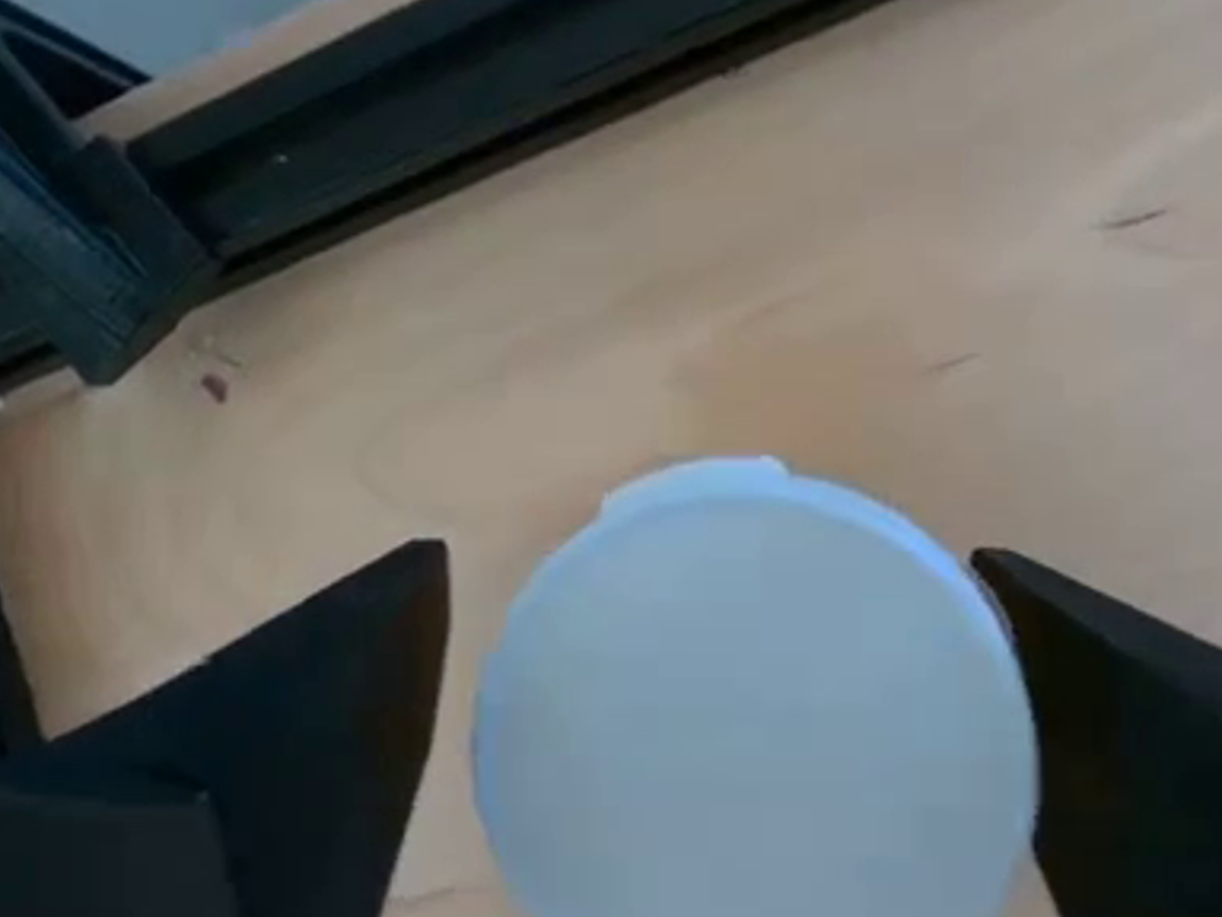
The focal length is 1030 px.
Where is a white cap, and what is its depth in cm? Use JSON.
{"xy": [758, 762], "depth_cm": 8.0}
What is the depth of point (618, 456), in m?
0.15
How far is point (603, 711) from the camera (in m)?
0.08
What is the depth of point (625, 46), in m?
0.14
